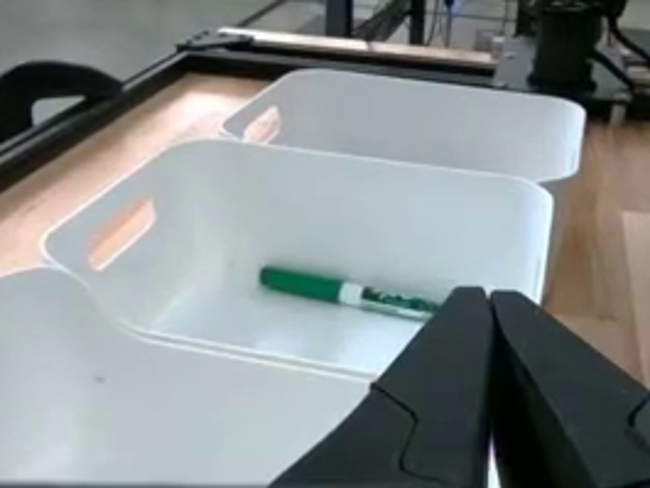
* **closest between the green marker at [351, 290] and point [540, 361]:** point [540, 361]
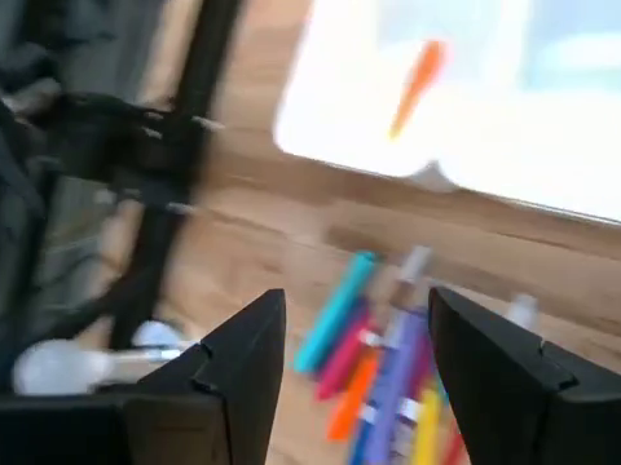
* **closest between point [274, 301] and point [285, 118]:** point [274, 301]
